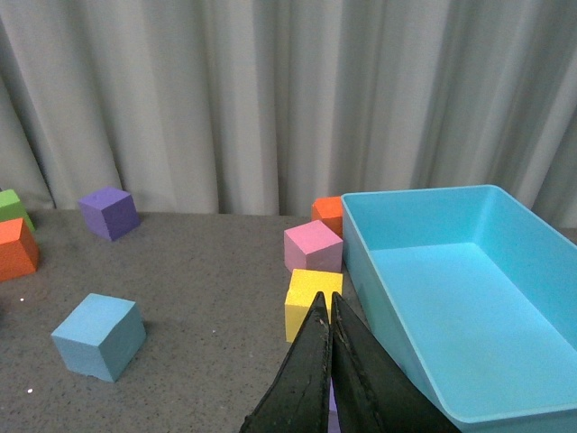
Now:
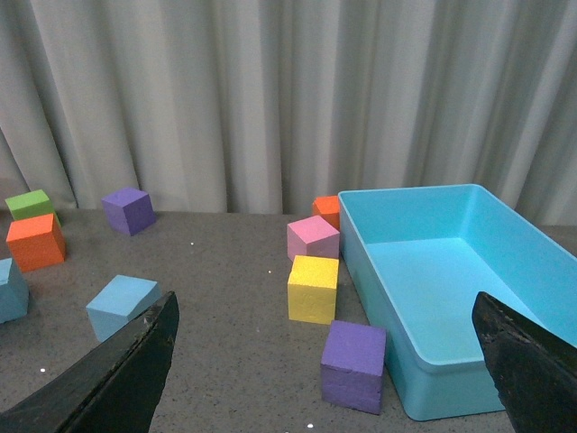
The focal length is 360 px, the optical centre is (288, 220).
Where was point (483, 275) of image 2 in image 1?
[500, 286]
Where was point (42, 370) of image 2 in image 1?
[1, 407]
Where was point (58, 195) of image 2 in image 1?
[32, 194]
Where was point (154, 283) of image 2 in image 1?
[132, 304]
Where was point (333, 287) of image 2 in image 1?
hidden
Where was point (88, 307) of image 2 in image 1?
[54, 334]
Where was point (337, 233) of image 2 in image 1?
[340, 241]
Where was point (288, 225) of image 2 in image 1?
[286, 232]
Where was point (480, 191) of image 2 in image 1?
[499, 193]
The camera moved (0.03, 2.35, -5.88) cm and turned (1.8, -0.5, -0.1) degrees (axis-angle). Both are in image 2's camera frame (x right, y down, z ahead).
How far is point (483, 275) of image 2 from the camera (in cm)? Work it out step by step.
Match in image 1: (500, 286)
Lens distortion: small
Without the rotation = (500, 286) rotated by (-1.8, 0.5, 0.1) degrees = (505, 299)
Shift in y = 299 − 275 = 24 px
Pixels from centre = 299 − 220 = 79 px
Depth = (focal length × move down − pixels from centre × move ahead) ÷ shift = (360 × 2.35 − 79 × (-5.88)) ÷ 24 = (846 − (-464.52)) ÷ 24 = 1310.52 ÷ 24 = 54.6 cm
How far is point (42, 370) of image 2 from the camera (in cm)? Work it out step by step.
Match in image 1: (1, 407)
Lens distortion: small
Without the rotation = (1, 407) rotated by (-1.8, 0.5, 0.1) degrees = (1, 420)
Shift in y = 420 − 370 = 50 px
Pixels from centre = 420 − 220 = 200 px
Depth = (focal length × move down − pixels from centre × move ahead) ÷ shift = (360 × 2.35 − 200 × (-5.88)) ÷ 50 = (846 − (-1176)) ÷ 50 = 2022 ÷ 50 = 40.4 cm
